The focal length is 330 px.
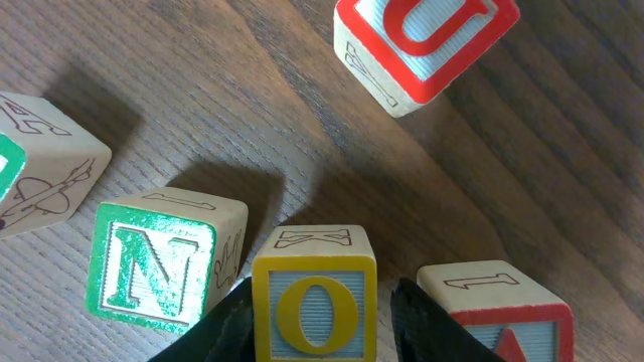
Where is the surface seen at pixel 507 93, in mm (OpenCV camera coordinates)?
(57, -27, 101)

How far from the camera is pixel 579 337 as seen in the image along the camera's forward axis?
0.108m

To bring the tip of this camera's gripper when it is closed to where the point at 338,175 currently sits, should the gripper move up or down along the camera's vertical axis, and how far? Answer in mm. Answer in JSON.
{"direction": "up", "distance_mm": 36}

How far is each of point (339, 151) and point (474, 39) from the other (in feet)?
0.158

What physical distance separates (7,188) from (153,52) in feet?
0.176

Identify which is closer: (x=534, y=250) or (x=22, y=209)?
(x=22, y=209)

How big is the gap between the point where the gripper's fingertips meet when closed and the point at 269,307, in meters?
0.023

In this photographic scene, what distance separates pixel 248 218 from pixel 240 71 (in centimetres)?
4.7

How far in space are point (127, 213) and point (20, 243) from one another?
67mm

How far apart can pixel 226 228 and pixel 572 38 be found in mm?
116

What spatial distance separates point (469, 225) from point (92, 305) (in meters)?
0.108

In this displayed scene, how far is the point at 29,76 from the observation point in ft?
0.340

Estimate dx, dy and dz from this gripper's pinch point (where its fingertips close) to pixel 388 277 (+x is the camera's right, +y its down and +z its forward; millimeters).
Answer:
(22, -2, 12)

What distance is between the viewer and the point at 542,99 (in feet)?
0.331

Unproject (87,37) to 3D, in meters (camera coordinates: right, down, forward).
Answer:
(-0.075, -0.045, 0.102)

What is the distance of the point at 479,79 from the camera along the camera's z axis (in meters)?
0.101

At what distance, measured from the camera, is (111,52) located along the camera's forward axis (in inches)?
4.02

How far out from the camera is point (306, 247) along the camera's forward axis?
8.1 cm

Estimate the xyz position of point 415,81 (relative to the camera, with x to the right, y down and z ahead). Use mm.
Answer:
(20, -22, 72)

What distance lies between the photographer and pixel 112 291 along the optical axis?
79 mm

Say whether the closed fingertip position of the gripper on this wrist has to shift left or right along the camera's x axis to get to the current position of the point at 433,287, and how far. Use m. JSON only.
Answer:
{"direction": "right", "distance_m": 0.032}

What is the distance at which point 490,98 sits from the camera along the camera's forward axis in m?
0.101

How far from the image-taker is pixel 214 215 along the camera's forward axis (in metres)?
0.083
